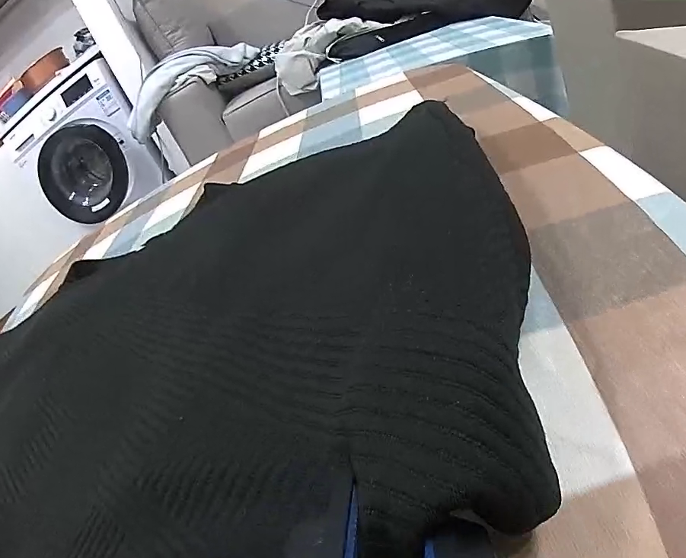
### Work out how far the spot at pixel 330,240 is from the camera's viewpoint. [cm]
26.4

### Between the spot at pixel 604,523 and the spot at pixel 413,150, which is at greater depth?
spot at pixel 413,150

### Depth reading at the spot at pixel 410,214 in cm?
24.5

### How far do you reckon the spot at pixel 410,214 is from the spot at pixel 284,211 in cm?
11.5

